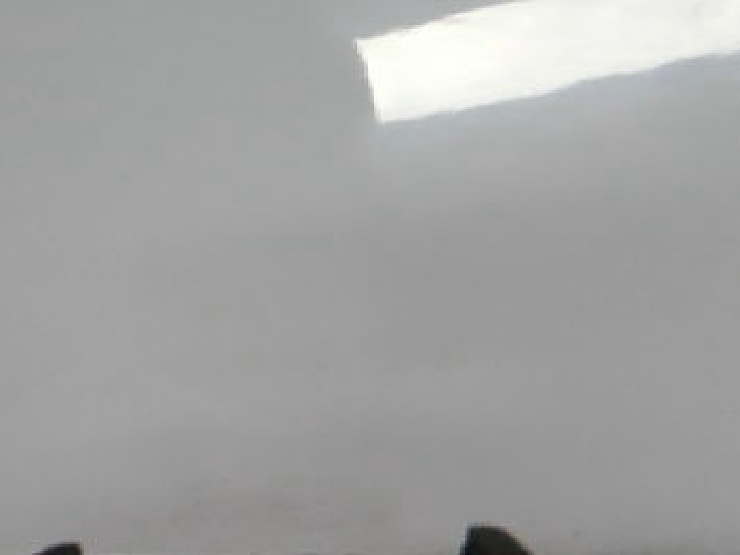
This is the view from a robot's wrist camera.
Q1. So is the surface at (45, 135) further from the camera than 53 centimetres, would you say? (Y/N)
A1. N

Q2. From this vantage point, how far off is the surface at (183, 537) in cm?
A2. 25

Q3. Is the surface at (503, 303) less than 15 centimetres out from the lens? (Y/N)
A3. N

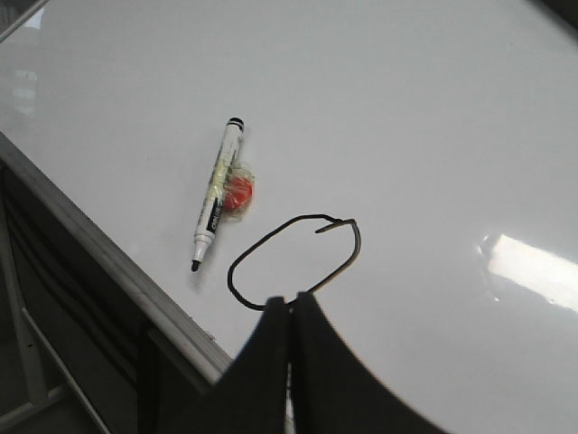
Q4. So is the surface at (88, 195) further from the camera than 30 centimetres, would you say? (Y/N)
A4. Y

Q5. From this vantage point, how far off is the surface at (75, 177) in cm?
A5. 43

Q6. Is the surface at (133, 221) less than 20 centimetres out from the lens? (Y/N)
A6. N

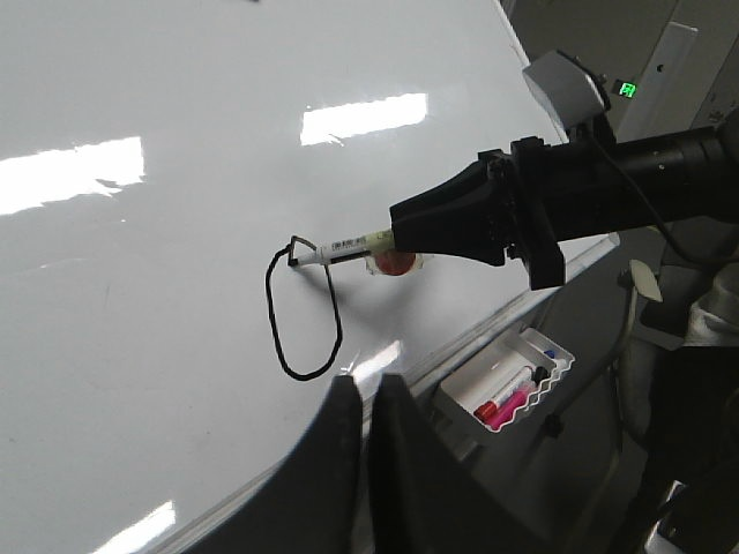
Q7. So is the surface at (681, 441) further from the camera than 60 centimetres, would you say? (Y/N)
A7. Y

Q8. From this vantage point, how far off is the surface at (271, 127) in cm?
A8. 42

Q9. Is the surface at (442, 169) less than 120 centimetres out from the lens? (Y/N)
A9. Y

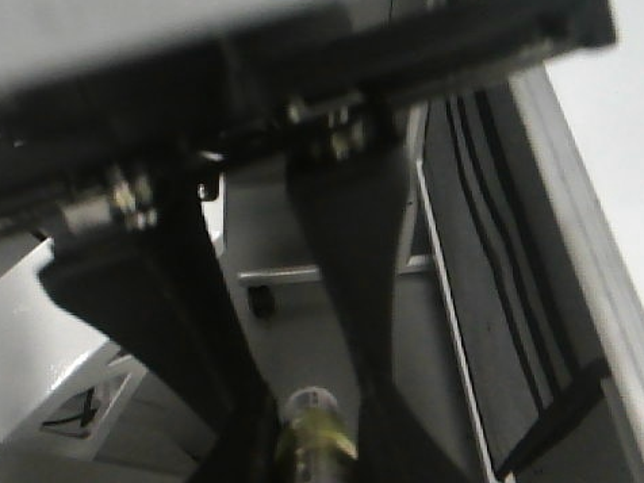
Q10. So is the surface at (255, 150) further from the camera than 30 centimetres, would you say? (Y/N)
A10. N

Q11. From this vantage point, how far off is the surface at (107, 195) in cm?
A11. 12

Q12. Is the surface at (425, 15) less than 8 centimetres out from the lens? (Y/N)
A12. N

